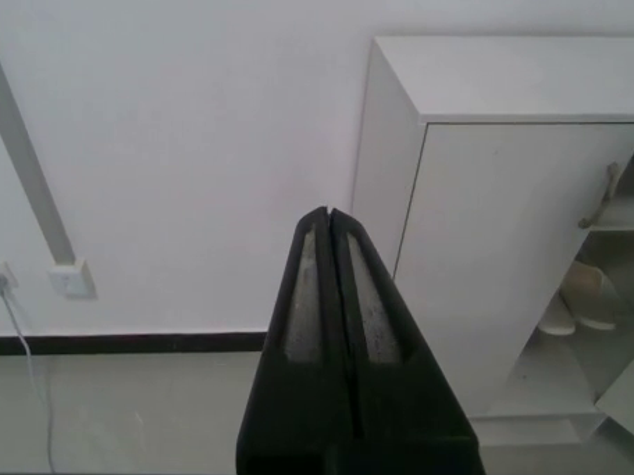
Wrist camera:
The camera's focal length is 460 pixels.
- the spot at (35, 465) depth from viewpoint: 80.0 cm
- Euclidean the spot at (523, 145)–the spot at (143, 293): 74.4 cm
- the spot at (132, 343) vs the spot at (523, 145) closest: the spot at (523, 145)
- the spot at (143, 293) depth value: 91.2 cm
